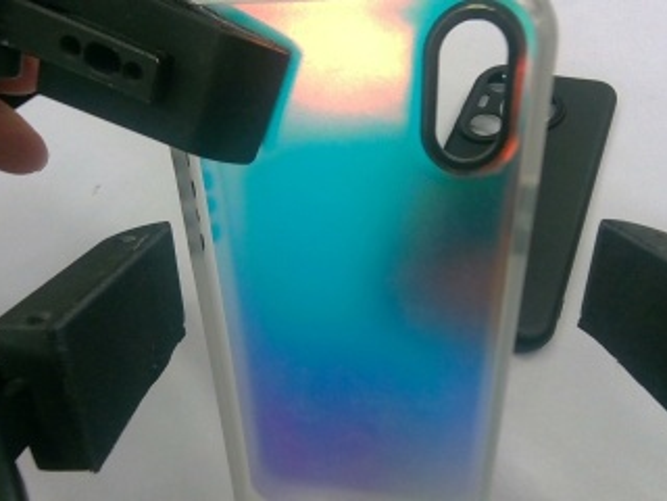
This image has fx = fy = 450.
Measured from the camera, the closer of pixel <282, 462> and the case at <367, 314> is the case at <367, 314>.
